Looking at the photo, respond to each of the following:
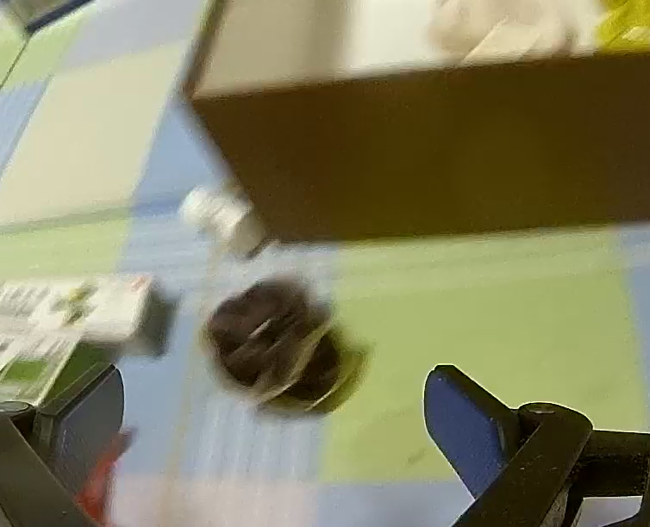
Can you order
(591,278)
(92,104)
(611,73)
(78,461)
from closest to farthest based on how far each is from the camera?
(78,461), (611,73), (591,278), (92,104)

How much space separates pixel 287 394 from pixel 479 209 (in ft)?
0.419

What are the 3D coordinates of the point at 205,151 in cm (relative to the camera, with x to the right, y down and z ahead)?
(-8.0, -7.6, 42.6)

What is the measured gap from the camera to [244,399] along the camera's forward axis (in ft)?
1.044

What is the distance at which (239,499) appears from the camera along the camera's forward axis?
288 mm

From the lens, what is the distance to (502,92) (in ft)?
0.788

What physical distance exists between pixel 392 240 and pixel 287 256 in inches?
2.35

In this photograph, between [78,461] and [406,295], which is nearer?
[78,461]

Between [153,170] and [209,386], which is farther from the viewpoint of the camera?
[153,170]

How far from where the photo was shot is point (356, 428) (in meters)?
0.294

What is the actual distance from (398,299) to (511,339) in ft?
0.202

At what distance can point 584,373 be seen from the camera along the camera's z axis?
275mm

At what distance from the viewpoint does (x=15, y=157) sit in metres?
0.491

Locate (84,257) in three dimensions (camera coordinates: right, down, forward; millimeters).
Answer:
(-158, -3, 406)

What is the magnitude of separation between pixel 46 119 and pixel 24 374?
277mm

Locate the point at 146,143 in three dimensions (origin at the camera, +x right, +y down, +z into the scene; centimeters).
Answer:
(-12.8, -8.6, 44.9)

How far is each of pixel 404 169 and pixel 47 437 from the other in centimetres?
22.6

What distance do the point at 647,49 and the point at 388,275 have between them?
0.174 meters

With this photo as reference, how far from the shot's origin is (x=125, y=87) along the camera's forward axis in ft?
1.630

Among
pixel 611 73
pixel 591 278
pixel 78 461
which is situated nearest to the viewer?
pixel 78 461

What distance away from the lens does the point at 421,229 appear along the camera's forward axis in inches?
13.08

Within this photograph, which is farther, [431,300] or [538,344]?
[431,300]

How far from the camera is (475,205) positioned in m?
0.309
